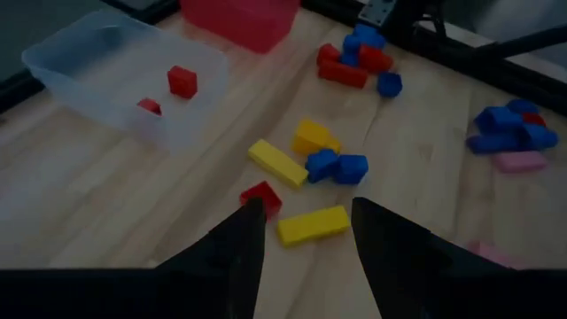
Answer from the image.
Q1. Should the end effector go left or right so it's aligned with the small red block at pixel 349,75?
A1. Right, that's it.

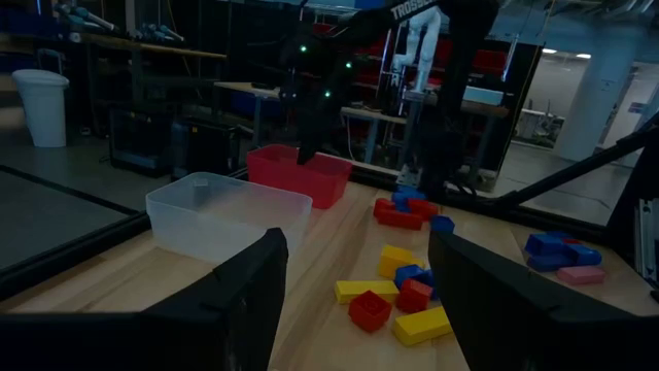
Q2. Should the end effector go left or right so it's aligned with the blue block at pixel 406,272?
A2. Right, that's it.

